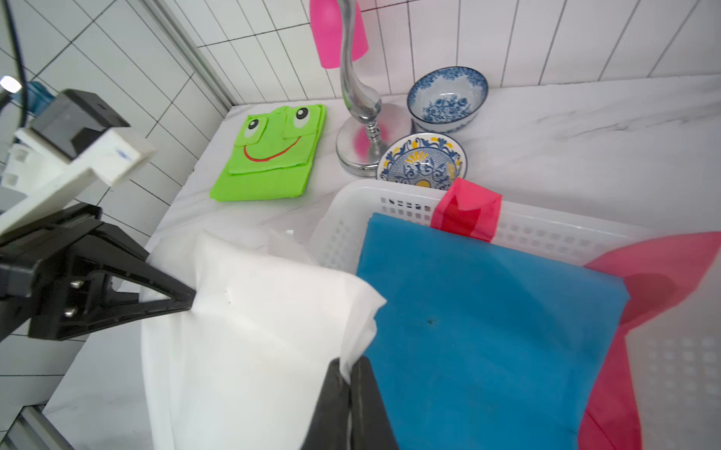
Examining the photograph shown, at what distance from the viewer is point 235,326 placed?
0.172 m

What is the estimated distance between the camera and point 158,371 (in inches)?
8.06

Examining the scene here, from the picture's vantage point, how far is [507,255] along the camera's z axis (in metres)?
0.251

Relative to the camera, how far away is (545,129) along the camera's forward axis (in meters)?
0.404

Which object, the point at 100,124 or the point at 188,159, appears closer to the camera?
the point at 100,124

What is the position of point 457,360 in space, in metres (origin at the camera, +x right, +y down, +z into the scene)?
(0.091, 0.121, 0.249)

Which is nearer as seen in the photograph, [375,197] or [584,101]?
[375,197]

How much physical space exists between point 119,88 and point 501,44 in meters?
0.728

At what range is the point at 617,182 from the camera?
340 mm

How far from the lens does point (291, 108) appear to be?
0.578 m

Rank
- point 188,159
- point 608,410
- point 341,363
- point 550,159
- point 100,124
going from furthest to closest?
point 188,159
point 550,159
point 608,410
point 100,124
point 341,363

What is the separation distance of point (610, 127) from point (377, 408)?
496 millimetres

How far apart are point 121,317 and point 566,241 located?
367mm

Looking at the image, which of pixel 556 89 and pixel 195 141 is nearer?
pixel 556 89

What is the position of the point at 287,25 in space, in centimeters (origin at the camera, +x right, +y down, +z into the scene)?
(-14.9, -37.7, 51.7)

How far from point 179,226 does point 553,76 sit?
0.751 meters

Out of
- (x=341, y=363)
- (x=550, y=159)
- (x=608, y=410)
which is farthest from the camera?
(x=550, y=159)

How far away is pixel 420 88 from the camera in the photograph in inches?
17.52

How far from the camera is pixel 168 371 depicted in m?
0.201

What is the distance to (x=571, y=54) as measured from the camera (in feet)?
1.333

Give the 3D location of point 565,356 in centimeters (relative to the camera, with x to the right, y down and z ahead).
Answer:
(17.2, 10.4, 22.4)

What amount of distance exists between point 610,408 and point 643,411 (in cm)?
3.2

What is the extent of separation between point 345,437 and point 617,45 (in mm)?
564
